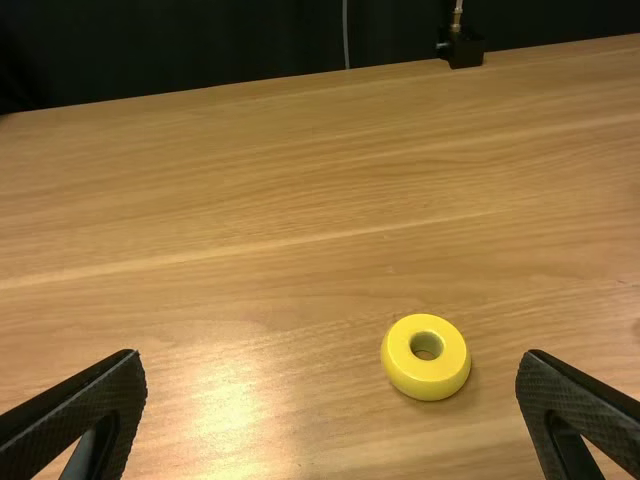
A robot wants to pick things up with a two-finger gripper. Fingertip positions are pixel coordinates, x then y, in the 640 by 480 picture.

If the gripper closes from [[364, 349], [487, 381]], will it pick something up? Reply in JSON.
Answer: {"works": true}

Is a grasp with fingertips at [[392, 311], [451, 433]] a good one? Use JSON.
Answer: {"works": true}

